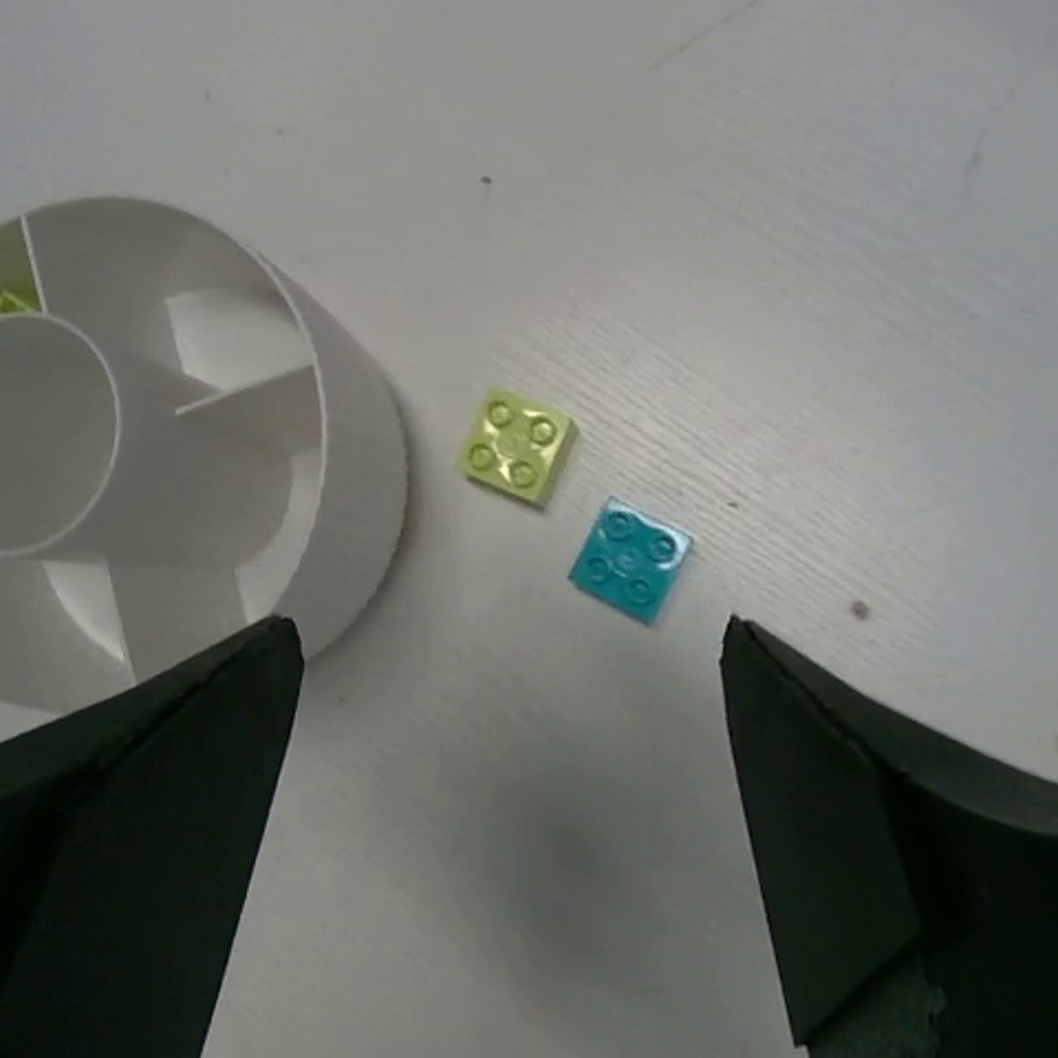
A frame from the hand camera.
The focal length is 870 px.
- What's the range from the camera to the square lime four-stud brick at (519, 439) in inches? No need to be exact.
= 12
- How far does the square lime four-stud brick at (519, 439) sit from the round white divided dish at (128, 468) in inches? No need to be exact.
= 5
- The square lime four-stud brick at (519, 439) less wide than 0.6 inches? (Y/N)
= N.
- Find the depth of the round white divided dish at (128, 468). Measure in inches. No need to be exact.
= 9
